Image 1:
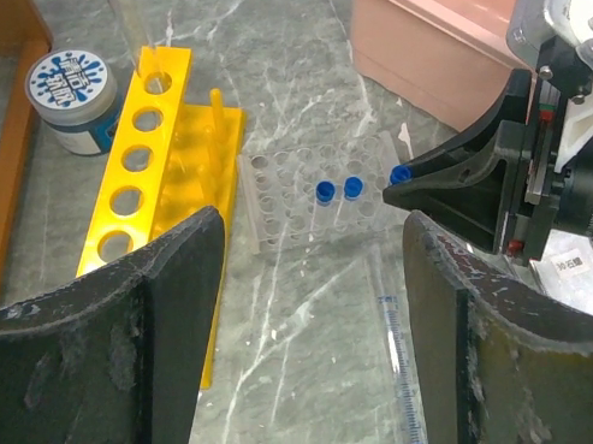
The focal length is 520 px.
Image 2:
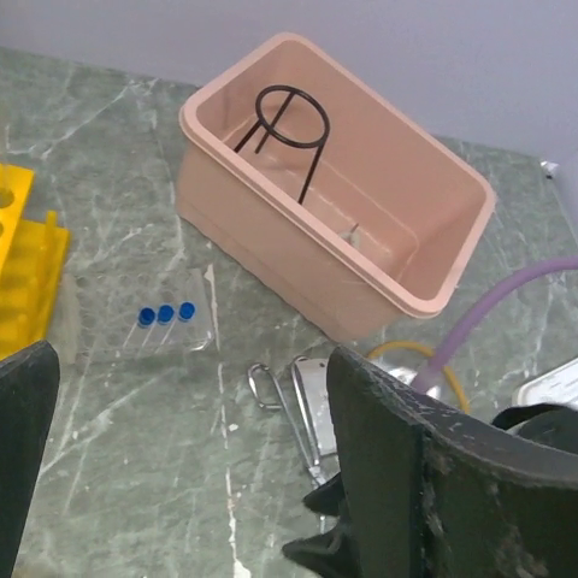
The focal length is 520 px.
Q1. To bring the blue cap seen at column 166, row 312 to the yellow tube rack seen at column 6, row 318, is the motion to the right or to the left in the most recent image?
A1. left

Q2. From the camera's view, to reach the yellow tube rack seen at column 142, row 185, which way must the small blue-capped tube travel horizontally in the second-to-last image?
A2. left

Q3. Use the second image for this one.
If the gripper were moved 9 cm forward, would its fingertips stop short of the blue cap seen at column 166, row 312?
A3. Yes

